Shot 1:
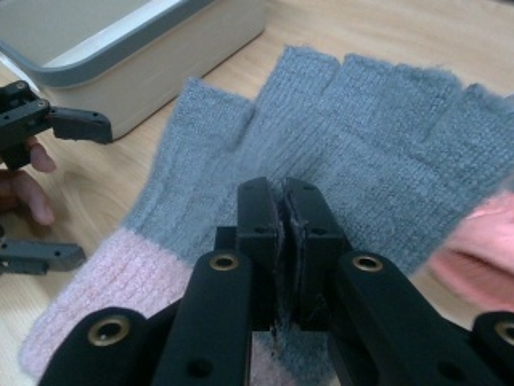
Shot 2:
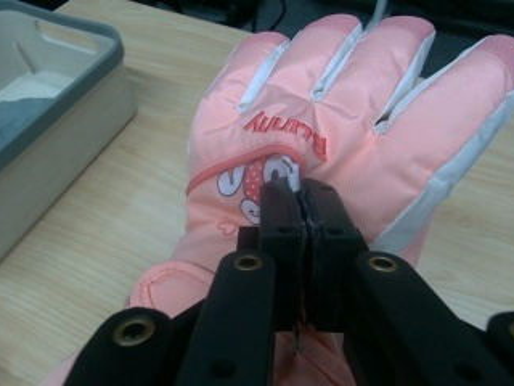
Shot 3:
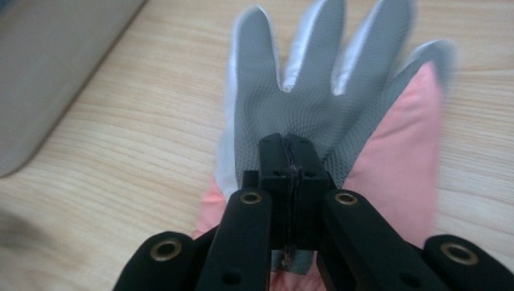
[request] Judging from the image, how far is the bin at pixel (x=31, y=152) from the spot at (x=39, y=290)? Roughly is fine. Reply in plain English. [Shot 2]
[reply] My estimate is 11 cm.
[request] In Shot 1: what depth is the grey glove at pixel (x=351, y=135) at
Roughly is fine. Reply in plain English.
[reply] It's about 10 cm away.
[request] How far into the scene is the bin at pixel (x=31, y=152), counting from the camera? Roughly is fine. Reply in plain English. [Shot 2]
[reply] Its depth is about 28 cm.
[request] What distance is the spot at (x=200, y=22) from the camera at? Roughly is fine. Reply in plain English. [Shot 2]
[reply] Maybe 50 cm.
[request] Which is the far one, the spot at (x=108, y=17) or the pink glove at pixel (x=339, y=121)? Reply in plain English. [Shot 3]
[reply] The spot at (x=108, y=17) is deeper.
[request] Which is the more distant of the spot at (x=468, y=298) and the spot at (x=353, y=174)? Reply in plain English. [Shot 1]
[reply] That would be the spot at (x=468, y=298).
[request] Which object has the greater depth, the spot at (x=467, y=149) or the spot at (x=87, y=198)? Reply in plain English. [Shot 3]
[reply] That's the spot at (x=87, y=198).
